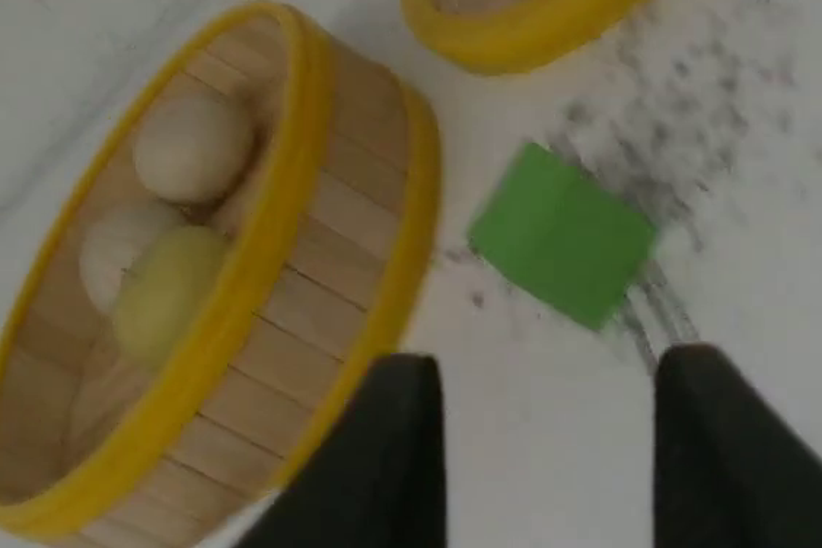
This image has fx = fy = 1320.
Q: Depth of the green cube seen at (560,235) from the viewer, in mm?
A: 367 mm.
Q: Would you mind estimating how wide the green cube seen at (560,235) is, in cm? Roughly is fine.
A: roughly 5 cm
